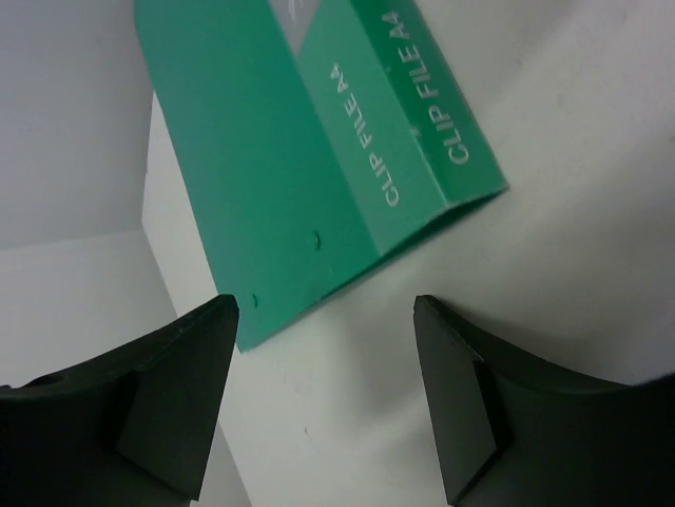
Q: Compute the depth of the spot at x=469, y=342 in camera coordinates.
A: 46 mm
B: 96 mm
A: B
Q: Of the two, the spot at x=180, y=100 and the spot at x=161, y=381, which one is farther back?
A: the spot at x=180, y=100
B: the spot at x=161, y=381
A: A
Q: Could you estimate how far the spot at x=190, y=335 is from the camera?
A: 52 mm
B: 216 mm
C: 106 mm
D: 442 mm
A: C
